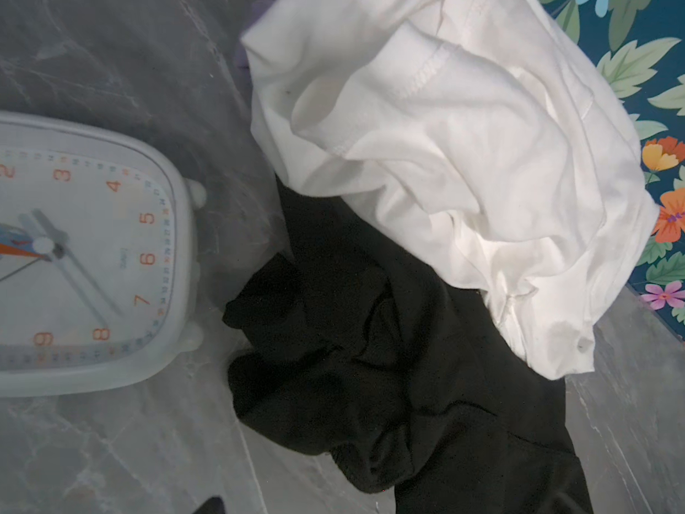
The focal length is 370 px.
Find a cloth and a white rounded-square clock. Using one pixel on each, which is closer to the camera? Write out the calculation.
Cloth: at (370, 373), depth ≈ 20.2 cm
White rounded-square clock: at (38, 246), depth ≈ 13.2 cm
Compare the depths: 13.2 < 20.2
Closer to the camera: white rounded-square clock
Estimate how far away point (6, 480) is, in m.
0.14
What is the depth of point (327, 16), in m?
0.16
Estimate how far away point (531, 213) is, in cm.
19.9
